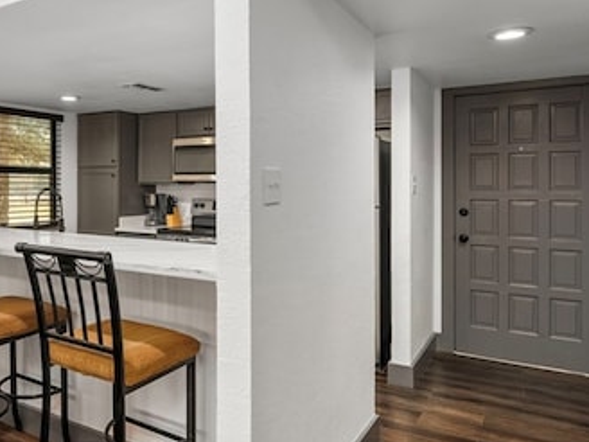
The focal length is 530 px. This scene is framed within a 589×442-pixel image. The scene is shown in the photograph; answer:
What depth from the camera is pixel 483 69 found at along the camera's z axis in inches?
148

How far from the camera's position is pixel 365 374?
2760 mm

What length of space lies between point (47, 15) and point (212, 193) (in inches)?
134

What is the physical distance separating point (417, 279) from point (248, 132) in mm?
2625

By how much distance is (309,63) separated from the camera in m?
2.00

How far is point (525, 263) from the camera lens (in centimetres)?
432

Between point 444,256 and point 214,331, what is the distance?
112 inches

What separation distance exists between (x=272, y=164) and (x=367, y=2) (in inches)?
40.8

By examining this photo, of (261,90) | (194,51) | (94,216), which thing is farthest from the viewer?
(94,216)

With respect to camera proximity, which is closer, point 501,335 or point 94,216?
point 501,335

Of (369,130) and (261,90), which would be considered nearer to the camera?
(261,90)

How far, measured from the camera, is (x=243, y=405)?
1.64 meters

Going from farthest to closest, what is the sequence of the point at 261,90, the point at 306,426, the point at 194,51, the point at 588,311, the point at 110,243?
the point at 588,311, the point at 194,51, the point at 110,243, the point at 306,426, the point at 261,90

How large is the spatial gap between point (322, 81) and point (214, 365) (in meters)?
1.21

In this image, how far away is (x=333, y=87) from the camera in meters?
2.24

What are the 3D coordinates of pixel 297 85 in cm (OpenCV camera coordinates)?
(0, -48, 188)

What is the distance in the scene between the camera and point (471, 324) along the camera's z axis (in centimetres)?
447

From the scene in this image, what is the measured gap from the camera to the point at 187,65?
3331mm

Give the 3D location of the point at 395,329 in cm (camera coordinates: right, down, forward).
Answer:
(63, 71, 373)

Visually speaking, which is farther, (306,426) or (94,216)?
(94,216)

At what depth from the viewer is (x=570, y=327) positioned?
422cm

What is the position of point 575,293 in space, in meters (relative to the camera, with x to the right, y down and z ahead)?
(1.92, 0.50, 4.19)

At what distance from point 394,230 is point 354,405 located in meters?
1.39
